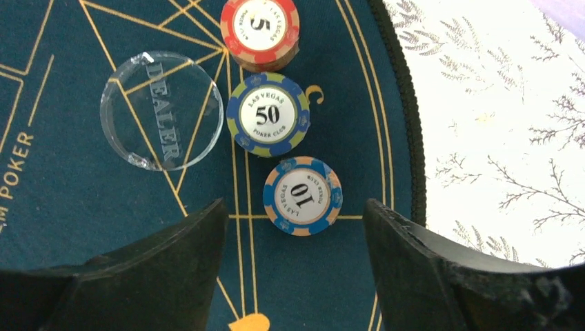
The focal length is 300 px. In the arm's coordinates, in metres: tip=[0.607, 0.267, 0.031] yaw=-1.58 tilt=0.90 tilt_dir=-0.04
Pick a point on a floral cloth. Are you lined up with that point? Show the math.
Floral cloth: at (496, 60)
Spot straight below the gripper: (293, 205)
Error right in the image ≈ 0.121 m
Error up in the image ≈ 0.082 m
Image right, in the arm's axes = (cos(yaw), sin(yaw)) = (cos(-1.58), sin(-1.58)) = (-0.009, -1.000)
Image up, in the arm's axes = (-sin(yaw), cos(yaw)) = (1.000, -0.009)
Move = error right · image right + error up · image up = 0.121 · (-0.009, -1.000) + 0.082 · (1.000, -0.009) = (0.081, -0.122) m
Goal = tip + move = (0.607, 0.267) + (0.081, -0.122) = (0.688, 0.145) m
Length of the move = √(0.081² + (-0.122)²) = 0.146 m
Lined up (within 0.02 m)? 0.146 ≥ 0.02, so no
